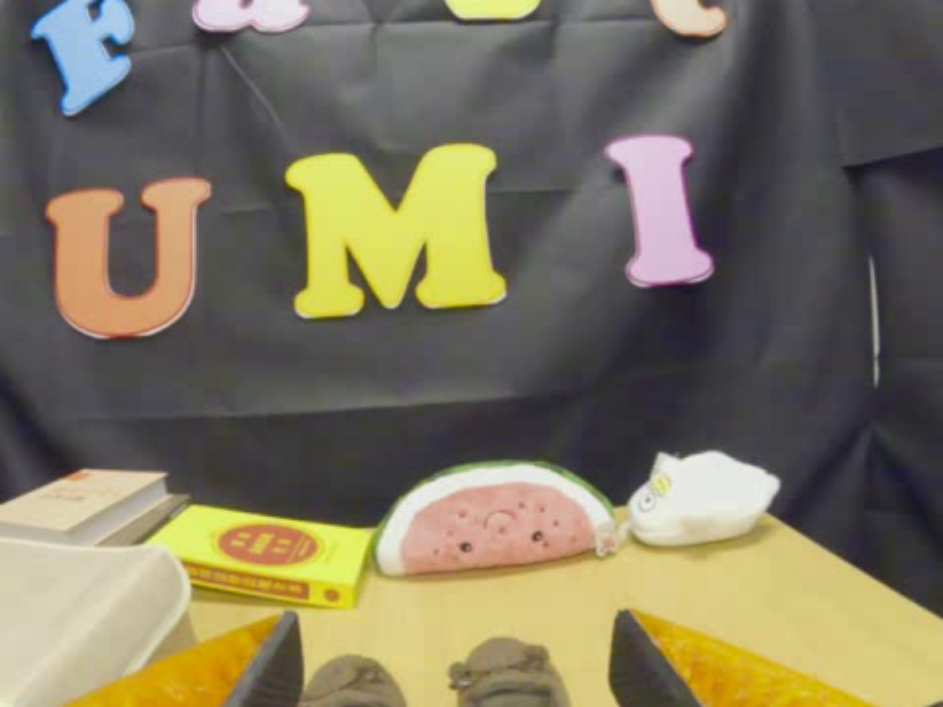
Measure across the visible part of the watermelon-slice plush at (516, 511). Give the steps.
Physical size ≈ 28.6 cm
Edge pixels: (379, 527), (607, 502)
Apparent size = √((607 − 379)² + (527 − 502)²) = 229 px
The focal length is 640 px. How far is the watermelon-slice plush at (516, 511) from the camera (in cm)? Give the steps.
Distance = focal length × physical size ÷ apparent size = 640 × 28.6 ÷ 229 = 79.9 cm
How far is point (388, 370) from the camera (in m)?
1.065
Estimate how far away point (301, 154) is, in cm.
106.1
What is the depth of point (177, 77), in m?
1.054
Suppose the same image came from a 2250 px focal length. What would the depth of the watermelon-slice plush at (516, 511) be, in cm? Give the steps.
Distance = focal length × physical size ÷ apparent size = 2250 × 28.6 ÷ 229 = 281.0 cm
